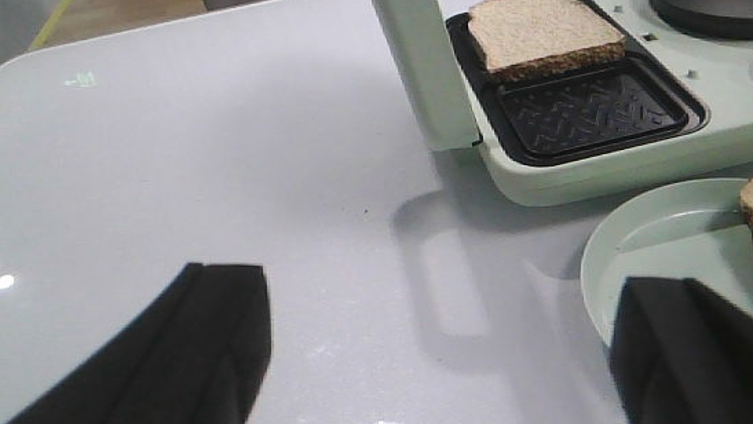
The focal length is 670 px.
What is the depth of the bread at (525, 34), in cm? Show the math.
True size ~ 10.5 cm
Endpoints: (477, 46), (603, 17)
Size in the image = sqrt((603 - 477)**2 + (46 - 17)**2) = 129 px
Distance = focal length * true size / size in the image = 670 * 10.5 / 129 = 54.5 cm
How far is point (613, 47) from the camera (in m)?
0.51
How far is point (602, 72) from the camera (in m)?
0.51
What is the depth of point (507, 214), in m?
0.48
